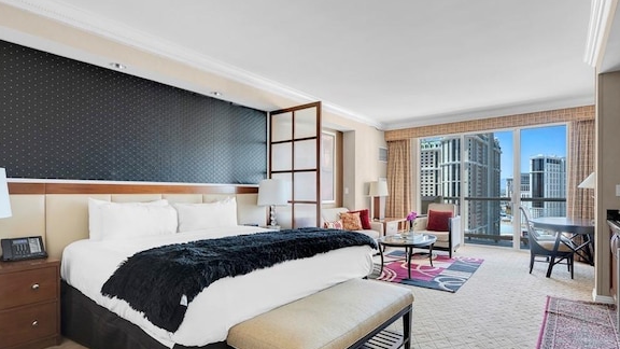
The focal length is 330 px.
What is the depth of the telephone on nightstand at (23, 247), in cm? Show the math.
Endpoints: (1, 250), (44, 246)
Real span: about 33.7 cm
Span in pixels = sqrt((44 - 1)^2 + (250 - 246)^2) = 43 px
Depth = focal length * real span / span in pixels = 330 * 33.7 / 43 = 258.6 cm
